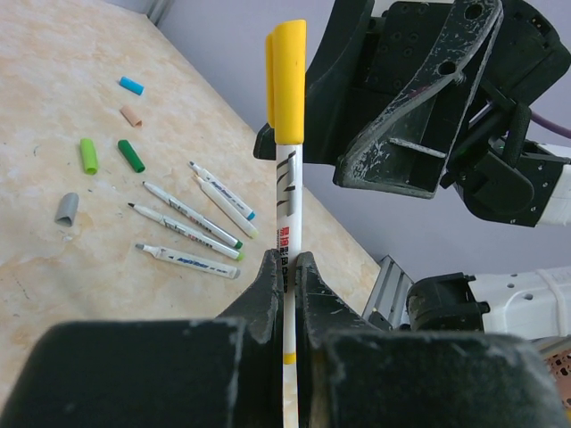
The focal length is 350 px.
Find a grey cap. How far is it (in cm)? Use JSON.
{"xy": [70, 201], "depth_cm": 29.4}
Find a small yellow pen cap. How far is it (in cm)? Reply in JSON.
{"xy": [290, 35], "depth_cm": 11.6}
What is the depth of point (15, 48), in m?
0.391
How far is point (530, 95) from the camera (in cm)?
25.2
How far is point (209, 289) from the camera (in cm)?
34.6
